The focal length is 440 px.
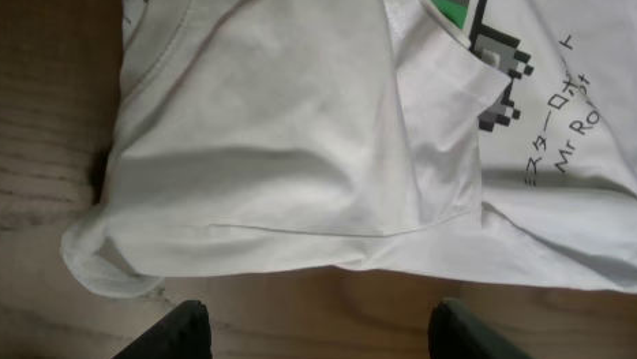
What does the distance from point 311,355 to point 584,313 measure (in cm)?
27.0

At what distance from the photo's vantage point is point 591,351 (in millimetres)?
424

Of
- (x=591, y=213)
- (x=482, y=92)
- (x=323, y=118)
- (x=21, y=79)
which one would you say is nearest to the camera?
(x=21, y=79)

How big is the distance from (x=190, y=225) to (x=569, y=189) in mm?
274

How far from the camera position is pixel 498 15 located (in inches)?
10.52

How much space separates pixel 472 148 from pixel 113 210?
8.18 inches

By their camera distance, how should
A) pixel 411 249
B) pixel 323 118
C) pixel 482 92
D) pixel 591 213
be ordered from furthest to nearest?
1. pixel 591 213
2. pixel 411 249
3. pixel 482 92
4. pixel 323 118

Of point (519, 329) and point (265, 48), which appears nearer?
point (265, 48)

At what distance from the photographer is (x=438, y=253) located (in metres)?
0.30

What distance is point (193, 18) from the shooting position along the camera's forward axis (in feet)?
0.65

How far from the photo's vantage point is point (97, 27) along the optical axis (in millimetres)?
190

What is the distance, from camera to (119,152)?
20.3 cm

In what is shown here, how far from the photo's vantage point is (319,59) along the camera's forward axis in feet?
0.73

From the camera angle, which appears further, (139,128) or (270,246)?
(270,246)

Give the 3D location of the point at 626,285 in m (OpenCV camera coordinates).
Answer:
(0.267, 0.092, 0.383)

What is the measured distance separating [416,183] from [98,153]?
0.17 metres

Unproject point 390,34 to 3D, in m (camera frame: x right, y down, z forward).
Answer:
(0.038, -0.076, 0.231)

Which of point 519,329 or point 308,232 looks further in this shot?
point 519,329

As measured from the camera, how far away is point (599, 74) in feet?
1.05

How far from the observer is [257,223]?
0.790 feet

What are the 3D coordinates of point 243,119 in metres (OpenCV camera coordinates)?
(-0.037, -0.030, 0.219)

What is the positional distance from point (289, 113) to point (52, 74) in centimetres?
10.8

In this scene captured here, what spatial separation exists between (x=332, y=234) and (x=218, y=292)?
0.07 meters
